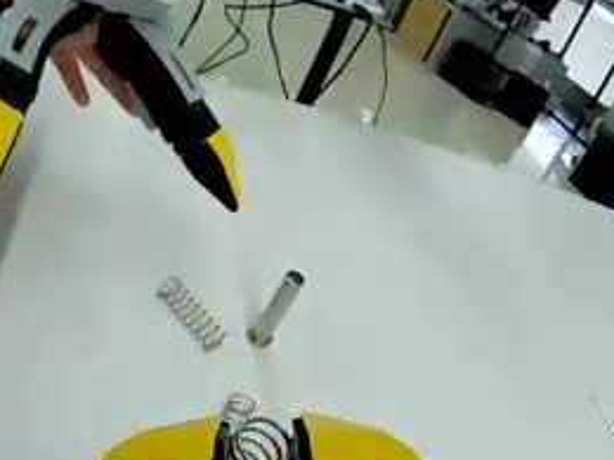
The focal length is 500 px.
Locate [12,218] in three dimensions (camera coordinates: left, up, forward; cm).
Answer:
(19.5, 0.6, 29.2)

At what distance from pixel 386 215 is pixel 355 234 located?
6.9 centimetres

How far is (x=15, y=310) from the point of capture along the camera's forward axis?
9.57 inches

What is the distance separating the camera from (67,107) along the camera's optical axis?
419mm

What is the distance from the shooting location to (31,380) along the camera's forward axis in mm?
218

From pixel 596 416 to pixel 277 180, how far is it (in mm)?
392

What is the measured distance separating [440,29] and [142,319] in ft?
15.869

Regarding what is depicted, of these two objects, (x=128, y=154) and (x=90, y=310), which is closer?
(x=90, y=310)

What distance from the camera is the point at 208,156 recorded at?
0.286 meters

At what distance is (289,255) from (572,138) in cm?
512.8

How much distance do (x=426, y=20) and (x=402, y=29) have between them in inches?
11.45

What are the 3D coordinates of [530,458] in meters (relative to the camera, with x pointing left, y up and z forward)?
(-0.174, -0.173, 0.325)

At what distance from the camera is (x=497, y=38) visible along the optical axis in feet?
14.658

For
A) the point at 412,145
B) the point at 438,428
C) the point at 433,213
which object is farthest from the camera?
the point at 412,145

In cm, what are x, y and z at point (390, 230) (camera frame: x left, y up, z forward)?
(-8.4, 0.0, 49.4)

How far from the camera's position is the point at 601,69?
15.603 ft

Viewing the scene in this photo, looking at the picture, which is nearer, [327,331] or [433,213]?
[327,331]

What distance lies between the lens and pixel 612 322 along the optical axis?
57.5cm

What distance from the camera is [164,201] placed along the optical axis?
377mm

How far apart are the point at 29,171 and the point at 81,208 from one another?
5.6 centimetres

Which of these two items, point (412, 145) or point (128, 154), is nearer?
point (128, 154)

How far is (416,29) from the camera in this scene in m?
4.621

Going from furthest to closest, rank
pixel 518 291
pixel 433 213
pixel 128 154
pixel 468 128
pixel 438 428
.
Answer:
pixel 468 128 → pixel 433 213 → pixel 518 291 → pixel 128 154 → pixel 438 428
